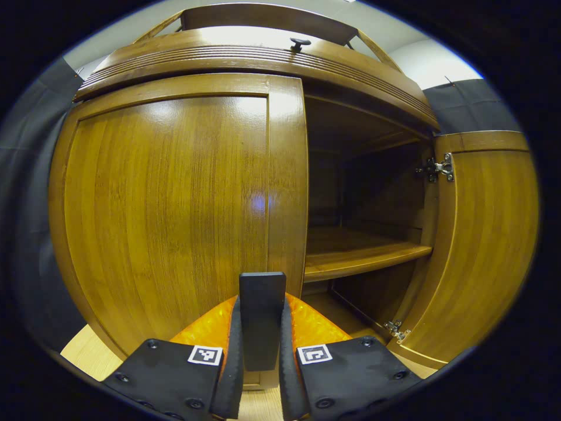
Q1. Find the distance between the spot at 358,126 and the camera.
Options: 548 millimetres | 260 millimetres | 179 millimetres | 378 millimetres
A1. 260 millimetres

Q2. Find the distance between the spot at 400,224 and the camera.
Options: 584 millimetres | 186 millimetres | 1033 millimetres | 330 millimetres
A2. 330 millimetres

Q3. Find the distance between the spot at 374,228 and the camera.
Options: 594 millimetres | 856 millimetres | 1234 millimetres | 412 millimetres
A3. 412 millimetres

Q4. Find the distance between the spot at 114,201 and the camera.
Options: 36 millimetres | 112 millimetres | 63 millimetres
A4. 112 millimetres

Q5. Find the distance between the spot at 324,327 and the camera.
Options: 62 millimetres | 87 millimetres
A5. 87 millimetres

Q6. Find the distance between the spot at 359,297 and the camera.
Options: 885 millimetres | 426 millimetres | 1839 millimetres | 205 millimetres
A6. 426 millimetres

